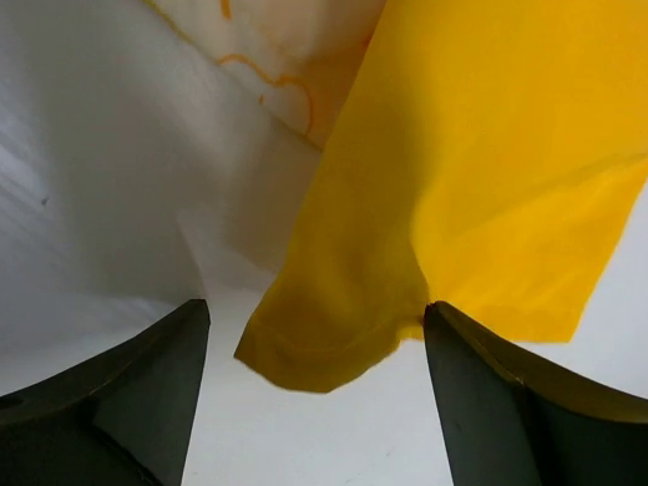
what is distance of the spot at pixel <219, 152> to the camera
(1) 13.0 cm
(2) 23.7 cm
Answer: 1
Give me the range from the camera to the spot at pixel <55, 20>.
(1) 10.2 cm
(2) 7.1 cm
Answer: 1
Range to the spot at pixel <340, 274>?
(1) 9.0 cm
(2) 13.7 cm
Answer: 2
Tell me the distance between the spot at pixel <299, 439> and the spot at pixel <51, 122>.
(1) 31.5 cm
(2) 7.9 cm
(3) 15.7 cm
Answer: 3
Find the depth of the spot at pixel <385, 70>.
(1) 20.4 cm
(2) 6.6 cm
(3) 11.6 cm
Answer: 3
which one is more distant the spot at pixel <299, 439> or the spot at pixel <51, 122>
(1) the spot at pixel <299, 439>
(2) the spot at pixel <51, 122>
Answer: 1
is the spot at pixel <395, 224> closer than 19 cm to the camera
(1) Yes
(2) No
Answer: 1
